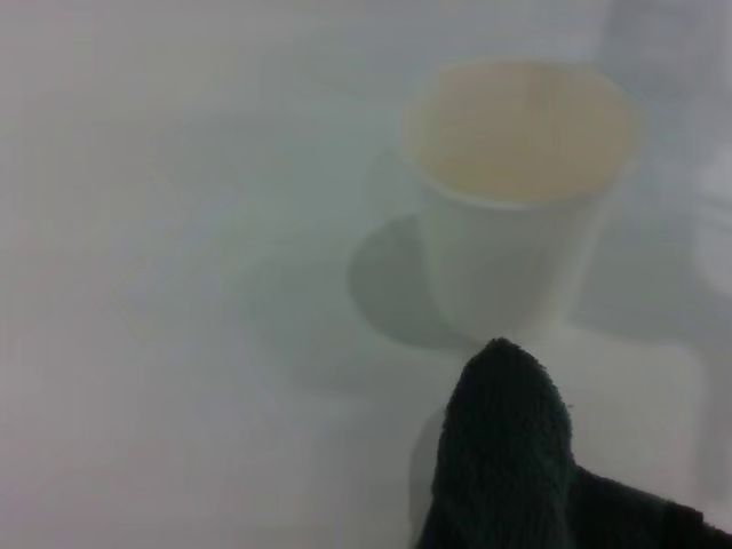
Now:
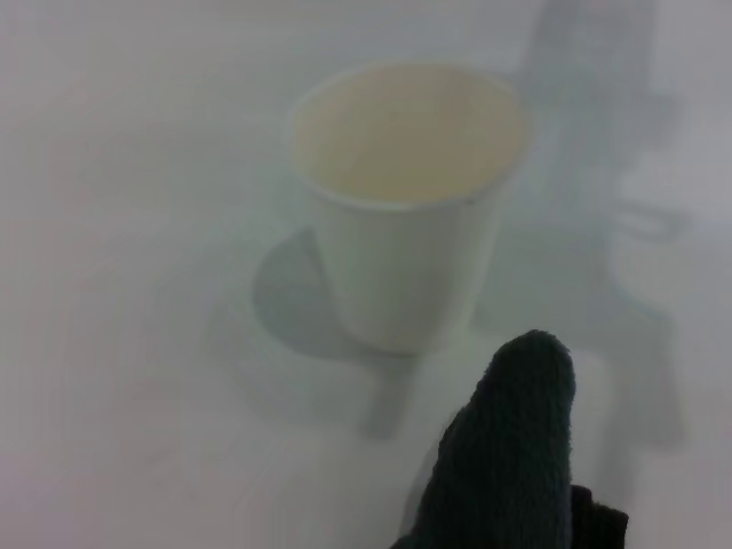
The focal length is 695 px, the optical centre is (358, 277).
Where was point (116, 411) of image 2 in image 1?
[224, 404]
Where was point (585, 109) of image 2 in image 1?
[669, 106]
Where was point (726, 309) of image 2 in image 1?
out of view
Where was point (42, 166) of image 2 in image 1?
[134, 163]
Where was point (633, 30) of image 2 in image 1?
[713, 24]
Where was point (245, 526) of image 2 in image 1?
[356, 519]
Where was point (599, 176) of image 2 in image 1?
[687, 175]
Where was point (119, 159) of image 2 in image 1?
[207, 157]
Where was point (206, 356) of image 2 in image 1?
[305, 352]
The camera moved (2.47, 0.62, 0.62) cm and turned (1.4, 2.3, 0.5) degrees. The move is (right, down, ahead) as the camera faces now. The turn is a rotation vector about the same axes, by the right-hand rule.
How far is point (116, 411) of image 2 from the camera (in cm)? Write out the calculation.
Same point in image 1: (224, 404)
Lens distortion: small
With the camera's turn undone = (224, 404) rotated by (-1.4, -2.3, -0.5) degrees = (195, 424)
Disparity in x = 195 - 116 = 79 px
Pixels from centre = 195 - 358 = -163 px
Depth = (focal length * move right - pixels from centre * move ahead) / disparity = (695 * 2.47 - (-163) * 0.62) / 79 = (1716.65 - (-101.06)) / 79 = 1817.71 / 79 = 23.0 cm
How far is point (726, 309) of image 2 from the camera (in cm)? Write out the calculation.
Same point in image 1: out of view, so can't triangulate
Estimated depth: about 25.5 cm
